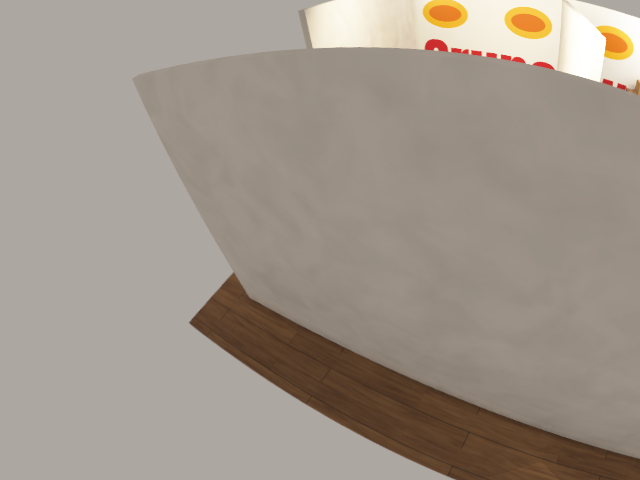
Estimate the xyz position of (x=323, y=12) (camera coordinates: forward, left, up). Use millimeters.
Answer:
(2195, -28, 1827)

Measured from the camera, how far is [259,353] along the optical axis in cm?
270.8

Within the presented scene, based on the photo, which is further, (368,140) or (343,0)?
(343,0)

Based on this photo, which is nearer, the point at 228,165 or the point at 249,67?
the point at 249,67

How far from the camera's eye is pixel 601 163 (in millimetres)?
602

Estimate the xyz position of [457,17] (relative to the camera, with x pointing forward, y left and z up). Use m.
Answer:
(3.215, -1.734, 2.806)

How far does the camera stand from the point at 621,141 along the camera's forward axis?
0.529 m

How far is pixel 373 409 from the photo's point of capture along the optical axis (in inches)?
86.41

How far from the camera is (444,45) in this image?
360.4 cm

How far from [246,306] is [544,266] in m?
2.675

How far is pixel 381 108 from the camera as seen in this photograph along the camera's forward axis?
0.915 meters

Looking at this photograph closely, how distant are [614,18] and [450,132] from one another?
381.4cm

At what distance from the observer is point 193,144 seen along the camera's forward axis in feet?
5.554

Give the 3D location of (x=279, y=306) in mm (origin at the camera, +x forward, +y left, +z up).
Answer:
(2796, 352, -578)

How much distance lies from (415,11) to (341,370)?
430.8 centimetres

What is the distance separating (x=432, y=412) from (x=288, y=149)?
2046 mm

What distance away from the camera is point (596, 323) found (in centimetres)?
91.6

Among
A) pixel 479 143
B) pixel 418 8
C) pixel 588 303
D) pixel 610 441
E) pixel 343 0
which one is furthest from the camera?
pixel 418 8

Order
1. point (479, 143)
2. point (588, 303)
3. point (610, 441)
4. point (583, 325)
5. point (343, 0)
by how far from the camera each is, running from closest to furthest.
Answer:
1. point (479, 143)
2. point (588, 303)
3. point (583, 325)
4. point (610, 441)
5. point (343, 0)

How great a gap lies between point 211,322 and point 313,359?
111.8cm

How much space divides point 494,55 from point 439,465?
14.487ft

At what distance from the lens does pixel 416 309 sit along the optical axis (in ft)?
5.188

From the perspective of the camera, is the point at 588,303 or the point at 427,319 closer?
the point at 588,303
